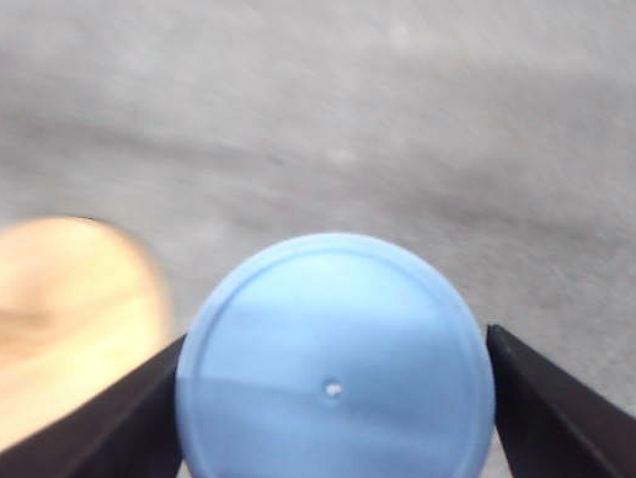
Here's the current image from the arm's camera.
* **depth at the spot at (x=284, y=179):** 32.3 cm
* **distance from camera to the spot at (x=599, y=423):** 8.4 cm
* **distance the spot at (x=298, y=377) to the spot at (x=284, y=179):** 23.9 cm
* **closest to lens, the spot at (x=365, y=306) or the spot at (x=115, y=315):** the spot at (x=365, y=306)
* **the spot at (x=144, y=463) observed depth:** 9.7 cm
* **camera depth of the spot at (x=298, y=377):** 9.2 cm
* **the spot at (x=549, y=243) depth estimate:** 28.3 cm
* **measured distance the spot at (x=115, y=315) to the spot at (x=599, y=423):** 27.0 cm
